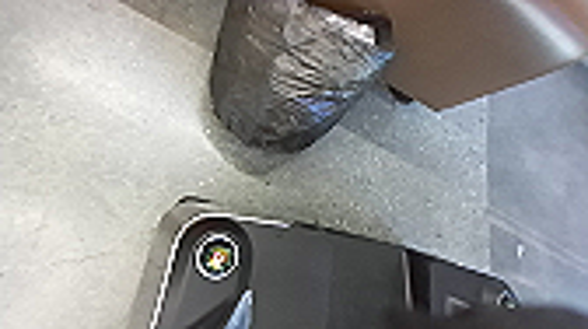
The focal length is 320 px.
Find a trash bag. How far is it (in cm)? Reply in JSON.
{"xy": [302, 57], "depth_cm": 49.7}
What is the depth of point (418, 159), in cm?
97.4
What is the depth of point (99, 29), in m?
0.677
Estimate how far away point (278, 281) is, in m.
0.435
